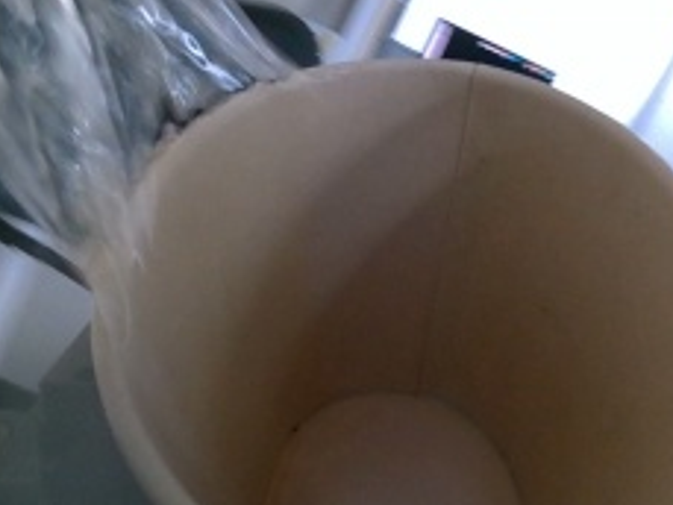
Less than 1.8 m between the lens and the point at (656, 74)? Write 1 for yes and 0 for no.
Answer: 0
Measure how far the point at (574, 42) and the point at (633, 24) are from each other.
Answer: About 0.29 m
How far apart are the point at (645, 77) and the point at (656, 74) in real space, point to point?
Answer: About 0.06 m
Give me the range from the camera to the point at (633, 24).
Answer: About 3.04 m
